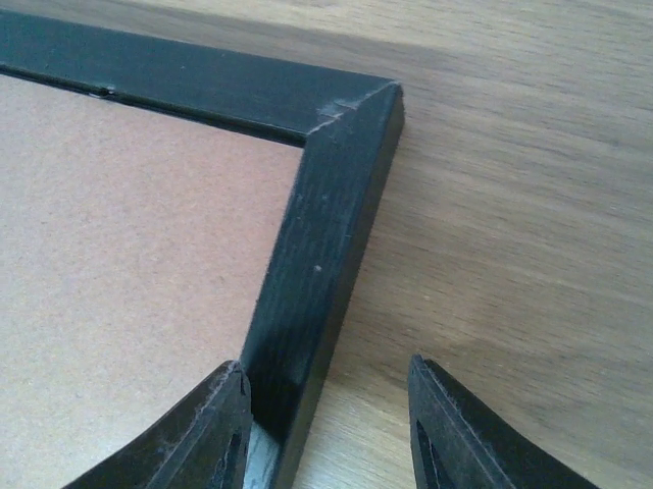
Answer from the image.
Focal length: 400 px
Q: distance from camera to the spot at pixel (21, 448)?
A) 6.0 centimetres
B) 27.6 centimetres
C) 12.9 centimetres
A: C
Q: Tell me the distance between the camera and the spot at pixel (317, 57).
A) 12.7 centimetres
B) 5.8 centimetres
A: A
Q: Tell me the distance from the viewpoint to the spot at pixel (404, 436).
A) 11.2 centimetres
B) 22.3 centimetres
A: A
Q: What is the Euclidean distance between the spot at pixel (124, 64) and the spot at pixel (21, 448)?
A) 3.4 centimetres
B) 12.8 centimetres
C) 1.8 centimetres
D) 6.6 centimetres
A: B
Q: Distance of the spot at pixel (410, 245) from the lens?
A) 18.2 centimetres
B) 11.6 centimetres
C) 7.4 centimetres
A: B
Q: What's the z-distance of the spot at pixel (437, 336) from the camera?
A) 11.2 centimetres
B) 6.9 centimetres
C) 18.2 centimetres
D) 29.5 centimetres
A: A
Q: Give an estimate of the distance between the spot at pixel (404, 436) and the spot at pixel (410, 245).
A) 5.4 centimetres
B) 8.6 centimetres
A: A
Q: Now find how far the spot at pixel (437, 336) is from the spot at pixel (317, 57).
A) 5.1 centimetres
B) 17.2 centimetres
C) 9.4 centimetres
A: C
